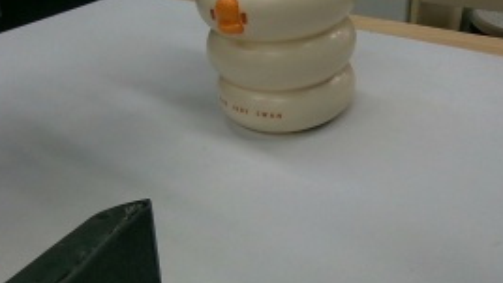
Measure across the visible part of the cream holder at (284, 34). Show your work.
True span ≈ 9.4 cm
Edge pixels: (209, 53), (353, 46)
Span in pixels = sqrt((353 - 209)^2 + (53 - 46)^2) = 144 px
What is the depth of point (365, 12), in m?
1.511
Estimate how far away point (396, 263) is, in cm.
19.7
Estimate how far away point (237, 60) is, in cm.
25.1
